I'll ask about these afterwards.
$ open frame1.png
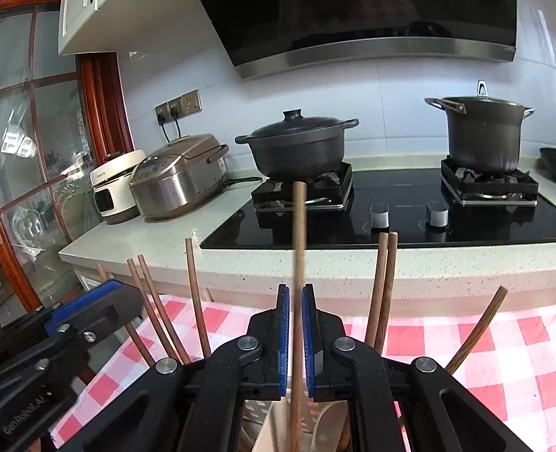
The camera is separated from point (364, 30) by 53.3 centimeters.
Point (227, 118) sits 93.0 centimeters from the camera.
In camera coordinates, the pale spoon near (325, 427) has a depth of 15.1 centimeters.
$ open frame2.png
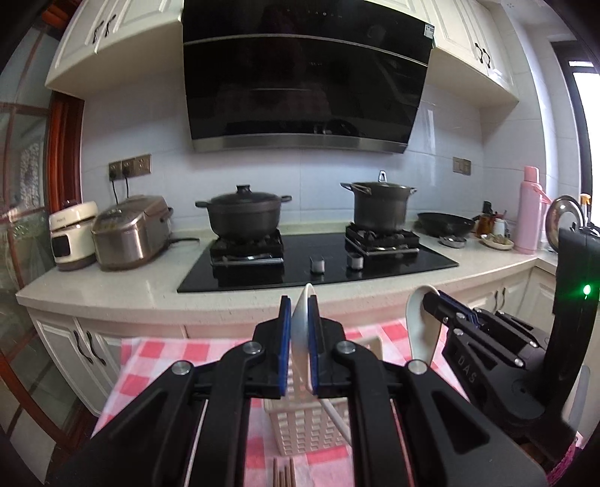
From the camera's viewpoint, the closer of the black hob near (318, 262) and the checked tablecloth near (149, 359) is the checked tablecloth.
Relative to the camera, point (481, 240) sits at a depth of 86.0 centimeters.
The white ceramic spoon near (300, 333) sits 11.9 centimeters from the camera.
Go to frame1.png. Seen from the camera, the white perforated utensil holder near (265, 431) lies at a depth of 13.6 centimeters.
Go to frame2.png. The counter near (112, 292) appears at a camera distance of 45.9 centimeters.
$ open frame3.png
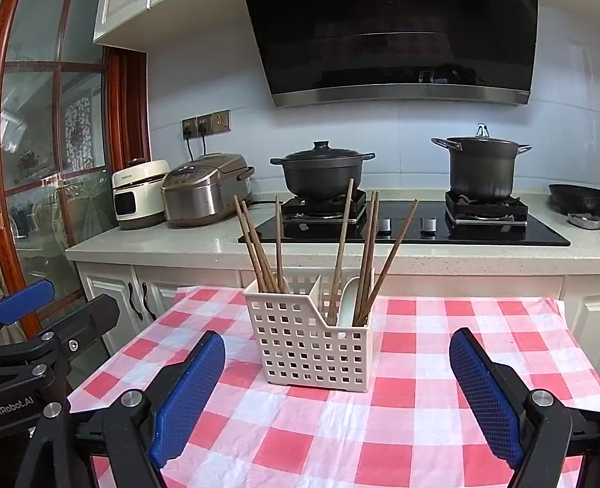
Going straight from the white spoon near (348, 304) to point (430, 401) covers 16.8 centimeters.
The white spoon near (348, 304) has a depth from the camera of 40.0 centimeters.
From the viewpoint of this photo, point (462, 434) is 27.1 centimeters away.
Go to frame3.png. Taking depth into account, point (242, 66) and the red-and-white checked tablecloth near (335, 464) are 133.1 centimeters apart.
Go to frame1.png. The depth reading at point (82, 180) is 114.4 centimeters.
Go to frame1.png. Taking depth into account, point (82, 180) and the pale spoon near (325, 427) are 157.3 centimeters apart.
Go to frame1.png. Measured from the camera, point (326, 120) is 53.9 centimeters away.
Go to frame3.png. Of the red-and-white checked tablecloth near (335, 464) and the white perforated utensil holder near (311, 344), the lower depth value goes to the red-and-white checked tablecloth.
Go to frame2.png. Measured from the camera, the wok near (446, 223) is 88.8 centimeters away.
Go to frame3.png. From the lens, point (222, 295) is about 71.4 centimeters away.
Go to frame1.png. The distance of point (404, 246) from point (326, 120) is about 33.1 centimeters.
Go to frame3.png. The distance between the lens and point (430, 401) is 33.4 centimeters.
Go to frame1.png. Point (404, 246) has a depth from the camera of 36.5 centimeters.
